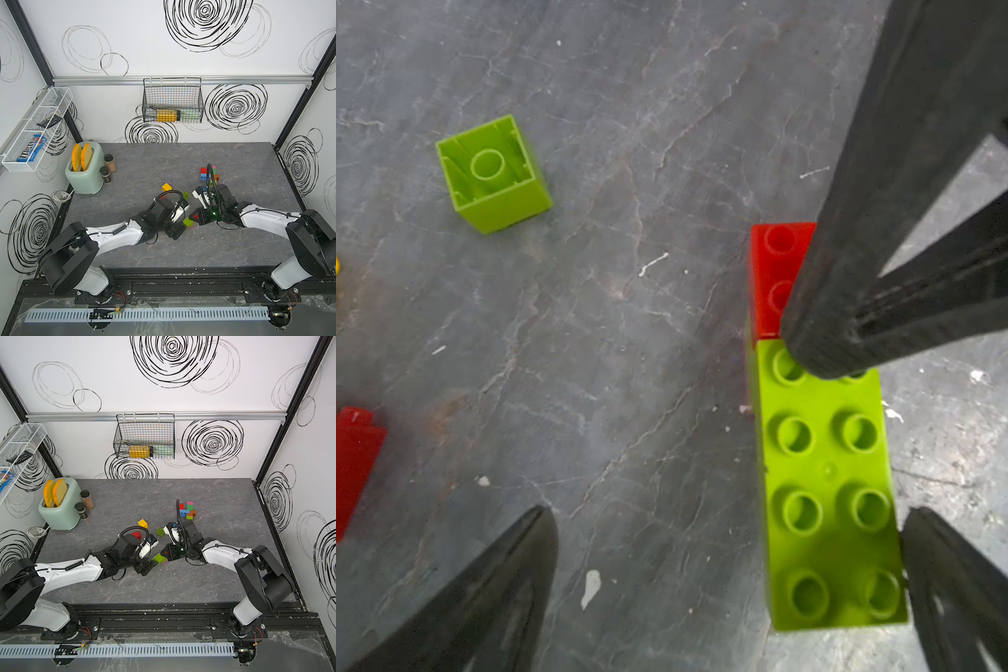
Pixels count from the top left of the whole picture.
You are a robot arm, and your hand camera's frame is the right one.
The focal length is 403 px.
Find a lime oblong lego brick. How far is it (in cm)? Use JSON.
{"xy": [829, 487], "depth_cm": 9.7}
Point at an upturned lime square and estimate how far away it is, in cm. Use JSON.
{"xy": [493, 169], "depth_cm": 16.6}
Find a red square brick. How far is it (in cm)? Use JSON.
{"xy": [769, 277], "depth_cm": 11.3}
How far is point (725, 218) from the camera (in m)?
0.18
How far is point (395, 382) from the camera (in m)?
0.16
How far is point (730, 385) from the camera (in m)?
0.16
